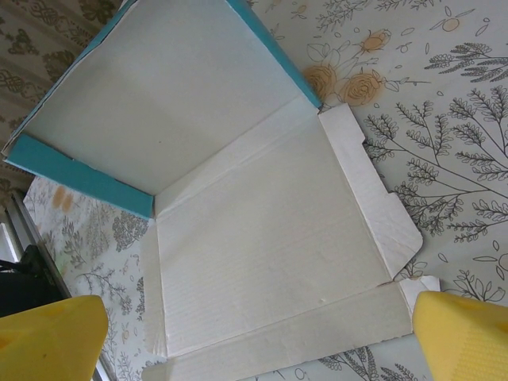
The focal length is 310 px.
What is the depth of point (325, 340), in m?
0.184
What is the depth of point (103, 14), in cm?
62.5
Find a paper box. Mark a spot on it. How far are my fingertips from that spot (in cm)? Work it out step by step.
Where the fingertips would meet: pixel (260, 308), depth: about 9.3 cm
Paper box: pixel (278, 244), depth: about 22.3 cm
Forward = object depth - fingertip depth = 22.3 - 9.3 = 13.0 cm
Right of the fingertips: about 1.5 cm
Down from the fingertips: about 0.3 cm
Distance = sqrt(forward^2 + right^2 + down^2) = sqrt(13.0^2 + 1.5^2 + 0.3^2) = 13.1 cm
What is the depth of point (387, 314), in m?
0.169
